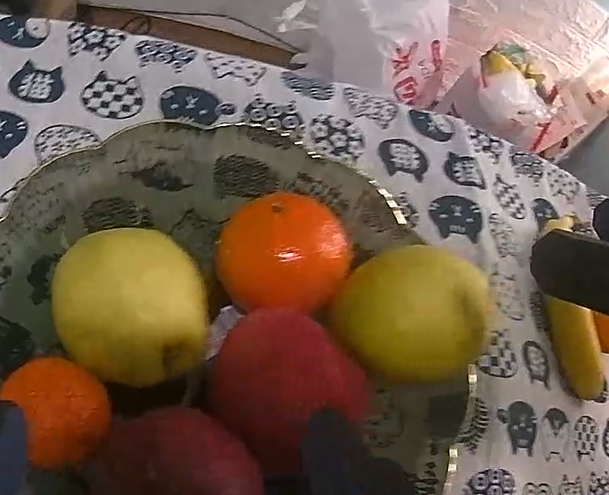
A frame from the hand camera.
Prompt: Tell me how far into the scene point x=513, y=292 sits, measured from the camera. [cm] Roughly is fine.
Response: 33 cm from the camera.

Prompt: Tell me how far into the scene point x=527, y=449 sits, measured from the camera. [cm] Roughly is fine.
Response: 27 cm from the camera.

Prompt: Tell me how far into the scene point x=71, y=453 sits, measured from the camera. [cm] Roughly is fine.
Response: 17 cm from the camera.

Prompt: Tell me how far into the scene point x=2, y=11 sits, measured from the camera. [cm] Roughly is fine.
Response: 57 cm from the camera.

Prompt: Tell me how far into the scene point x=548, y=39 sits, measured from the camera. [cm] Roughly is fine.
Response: 84 cm from the camera.

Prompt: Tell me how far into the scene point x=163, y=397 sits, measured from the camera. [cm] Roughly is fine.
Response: 21 cm from the camera.

